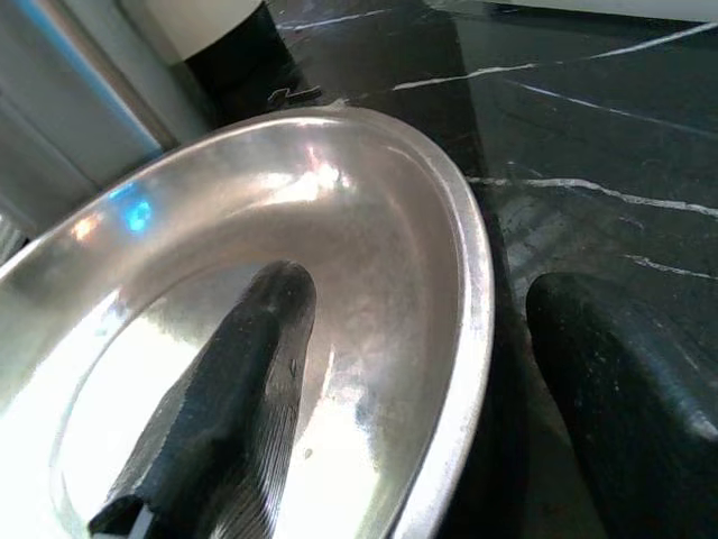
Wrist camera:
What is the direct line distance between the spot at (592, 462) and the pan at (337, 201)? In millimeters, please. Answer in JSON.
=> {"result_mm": 117}
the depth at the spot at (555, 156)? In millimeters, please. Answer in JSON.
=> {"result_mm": 154}
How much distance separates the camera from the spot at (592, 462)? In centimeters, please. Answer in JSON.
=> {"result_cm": 7}
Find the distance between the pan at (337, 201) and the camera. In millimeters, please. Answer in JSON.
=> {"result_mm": 166}
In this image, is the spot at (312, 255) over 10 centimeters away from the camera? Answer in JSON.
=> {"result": true}
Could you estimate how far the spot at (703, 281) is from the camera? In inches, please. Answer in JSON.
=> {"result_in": 4}
